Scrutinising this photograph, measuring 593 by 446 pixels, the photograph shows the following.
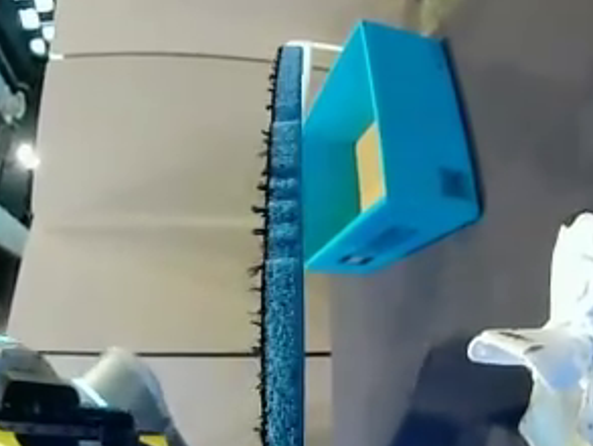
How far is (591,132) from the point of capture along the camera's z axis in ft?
1.13

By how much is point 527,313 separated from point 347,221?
1.610 ft

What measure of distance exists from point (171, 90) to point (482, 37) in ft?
5.52

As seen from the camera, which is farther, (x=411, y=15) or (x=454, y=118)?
(x=411, y=15)

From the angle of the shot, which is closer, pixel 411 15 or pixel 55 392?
pixel 55 392

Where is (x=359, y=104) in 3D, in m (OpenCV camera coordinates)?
(0.116, -0.226, 0.777)

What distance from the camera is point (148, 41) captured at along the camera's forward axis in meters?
1.87

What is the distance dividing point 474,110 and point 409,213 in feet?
0.59

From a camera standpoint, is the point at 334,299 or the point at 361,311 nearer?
the point at 361,311

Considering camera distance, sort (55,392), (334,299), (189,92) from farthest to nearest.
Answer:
(189,92)
(334,299)
(55,392)

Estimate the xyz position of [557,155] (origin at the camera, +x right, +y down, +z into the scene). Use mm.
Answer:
(275, -86, 393)

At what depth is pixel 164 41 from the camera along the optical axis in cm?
188.7

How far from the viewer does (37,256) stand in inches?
65.98

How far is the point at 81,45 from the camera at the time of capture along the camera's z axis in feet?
5.85

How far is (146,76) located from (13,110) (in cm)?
447.7

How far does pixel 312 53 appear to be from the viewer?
1877mm

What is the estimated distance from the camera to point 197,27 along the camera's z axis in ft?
6.25

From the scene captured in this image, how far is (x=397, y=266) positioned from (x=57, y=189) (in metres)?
1.69

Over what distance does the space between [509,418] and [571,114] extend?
0.35m

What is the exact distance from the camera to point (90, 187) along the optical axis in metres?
1.82

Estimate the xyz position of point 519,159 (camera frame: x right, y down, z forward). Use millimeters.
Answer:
(259, -86, 453)

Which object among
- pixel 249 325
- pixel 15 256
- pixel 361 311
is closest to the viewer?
pixel 361 311

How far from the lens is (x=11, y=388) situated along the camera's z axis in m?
0.25
